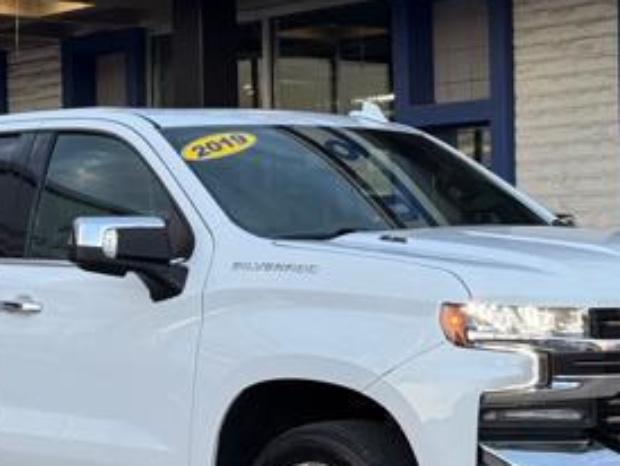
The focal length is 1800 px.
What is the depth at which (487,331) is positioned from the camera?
556 centimetres

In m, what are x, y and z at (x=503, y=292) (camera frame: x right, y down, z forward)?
(0.60, 0.19, 5.57)

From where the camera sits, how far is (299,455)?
6.02 m

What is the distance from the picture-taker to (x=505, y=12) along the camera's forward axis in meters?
12.3

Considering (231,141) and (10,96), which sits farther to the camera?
(10,96)

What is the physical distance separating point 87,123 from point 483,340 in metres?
2.34

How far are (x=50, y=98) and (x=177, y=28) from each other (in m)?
3.32

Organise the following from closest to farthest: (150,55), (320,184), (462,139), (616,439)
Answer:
(616,439), (320,184), (462,139), (150,55)

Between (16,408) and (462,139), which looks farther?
(462,139)

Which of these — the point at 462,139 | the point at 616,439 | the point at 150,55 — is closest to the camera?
the point at 616,439

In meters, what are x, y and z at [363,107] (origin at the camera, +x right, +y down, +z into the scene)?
(0.24, -0.56, 7.98)

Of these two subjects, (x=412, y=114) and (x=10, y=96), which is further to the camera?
(x=10, y=96)

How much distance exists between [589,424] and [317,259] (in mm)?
1101

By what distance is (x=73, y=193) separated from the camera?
720 cm

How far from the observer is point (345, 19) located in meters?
13.8

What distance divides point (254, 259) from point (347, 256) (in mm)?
423

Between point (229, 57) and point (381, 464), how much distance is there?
7748 millimetres

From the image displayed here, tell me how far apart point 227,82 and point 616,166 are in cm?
305

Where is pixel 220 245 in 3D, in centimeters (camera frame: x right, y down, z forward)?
(-32, 4, 641)

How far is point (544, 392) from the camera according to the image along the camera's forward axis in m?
5.51

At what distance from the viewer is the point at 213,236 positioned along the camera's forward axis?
6448mm

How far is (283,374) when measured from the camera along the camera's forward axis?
606 centimetres

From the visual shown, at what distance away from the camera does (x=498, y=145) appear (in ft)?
40.4
